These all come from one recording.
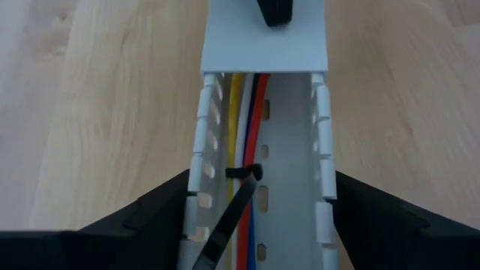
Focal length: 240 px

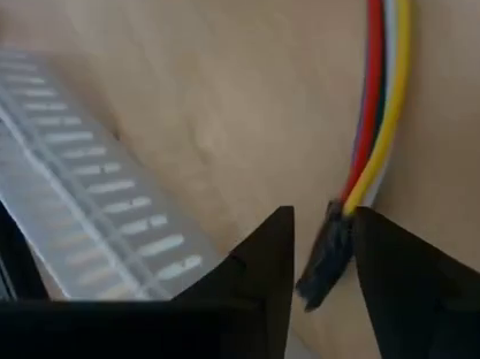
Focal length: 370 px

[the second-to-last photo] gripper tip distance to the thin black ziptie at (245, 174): 9 mm.
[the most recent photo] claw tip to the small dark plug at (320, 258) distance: 38 mm.
